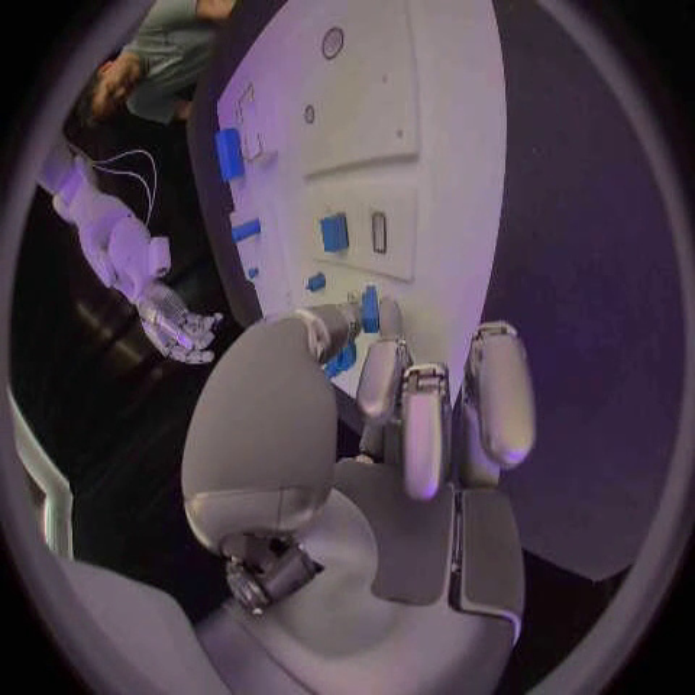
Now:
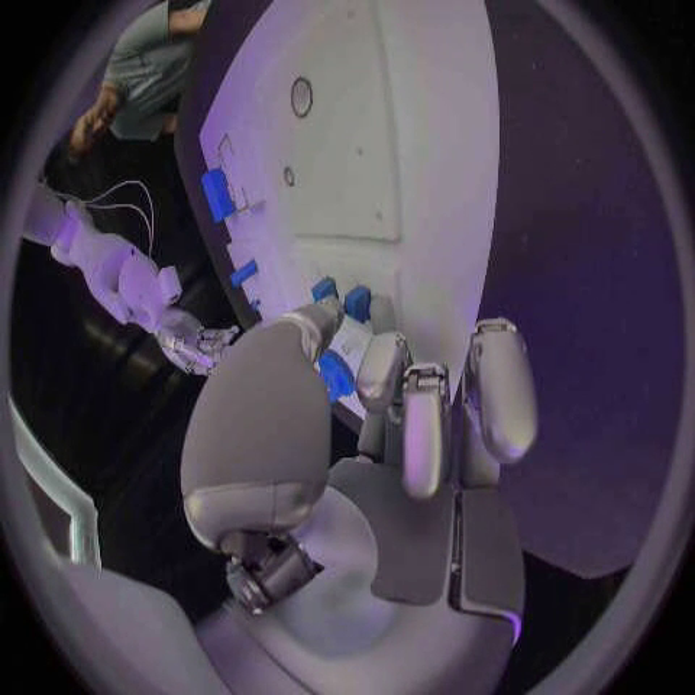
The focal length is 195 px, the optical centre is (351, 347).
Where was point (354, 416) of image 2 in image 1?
[350, 401]
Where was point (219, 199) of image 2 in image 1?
[230, 156]
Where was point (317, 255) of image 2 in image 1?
[329, 192]
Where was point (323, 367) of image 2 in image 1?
hidden
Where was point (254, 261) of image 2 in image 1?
[257, 219]
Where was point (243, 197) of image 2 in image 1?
[258, 143]
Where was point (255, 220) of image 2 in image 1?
[264, 175]
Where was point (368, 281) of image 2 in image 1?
[383, 205]
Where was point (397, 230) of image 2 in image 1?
[416, 144]
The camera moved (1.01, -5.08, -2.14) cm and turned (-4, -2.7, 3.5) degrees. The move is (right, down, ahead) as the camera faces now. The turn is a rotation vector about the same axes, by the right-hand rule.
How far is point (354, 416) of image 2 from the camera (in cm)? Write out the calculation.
Match in image 1: (350, 401)
Lens distortion: too large to triangulate
Estimated depth ≈ 34.5 cm
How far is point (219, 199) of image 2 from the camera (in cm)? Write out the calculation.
Match in image 1: (230, 156)
Lens distortion: too large to triangulate
Estimated depth ≈ 20.1 cm
